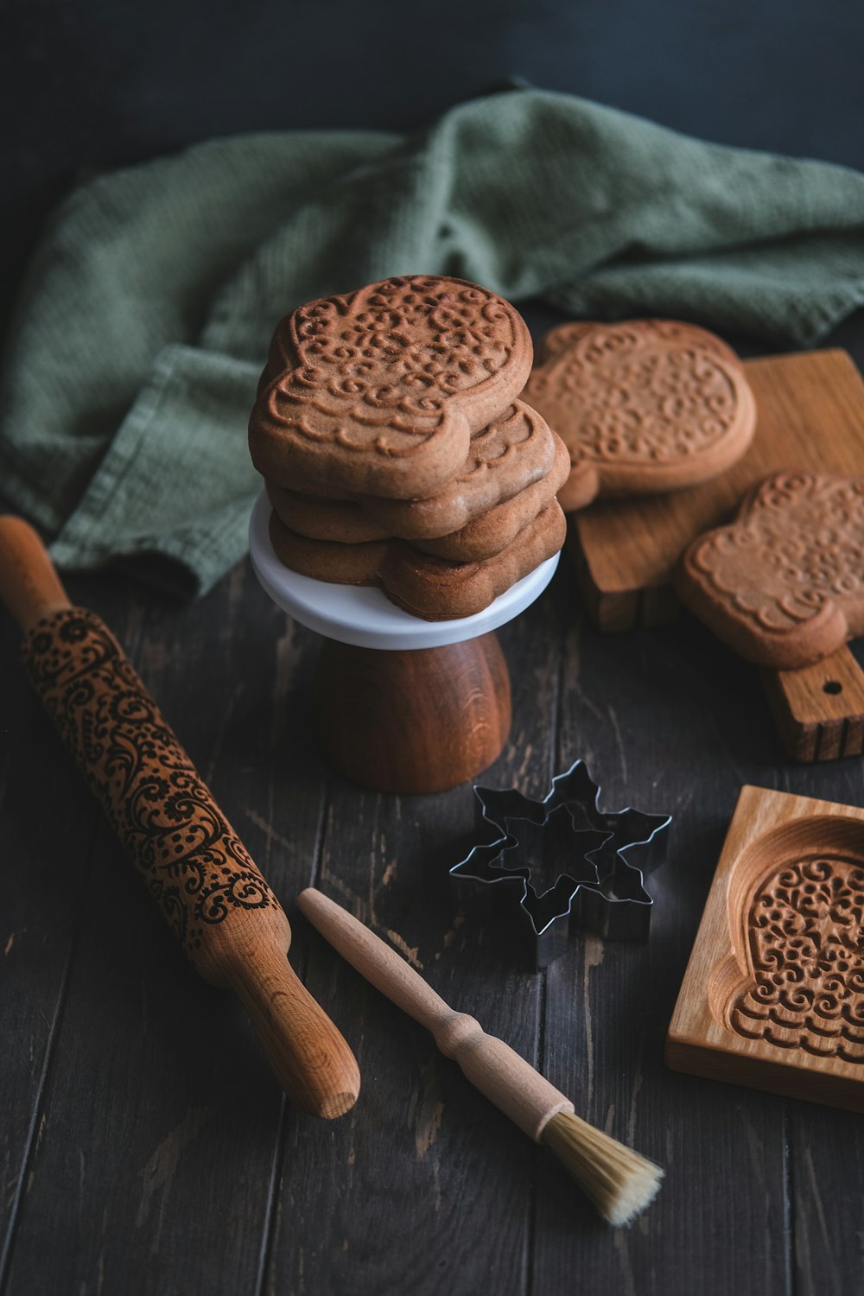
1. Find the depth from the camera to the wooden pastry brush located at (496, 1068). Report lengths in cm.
70.7 centimetres
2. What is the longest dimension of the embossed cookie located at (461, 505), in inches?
3.8 inches
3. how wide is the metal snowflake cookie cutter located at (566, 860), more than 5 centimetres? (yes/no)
yes
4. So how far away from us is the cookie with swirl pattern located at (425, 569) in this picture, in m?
0.724 metres
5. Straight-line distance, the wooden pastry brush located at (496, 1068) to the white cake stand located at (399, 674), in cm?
15.4 centimetres
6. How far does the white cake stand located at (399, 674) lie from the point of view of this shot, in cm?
77.8 centimetres
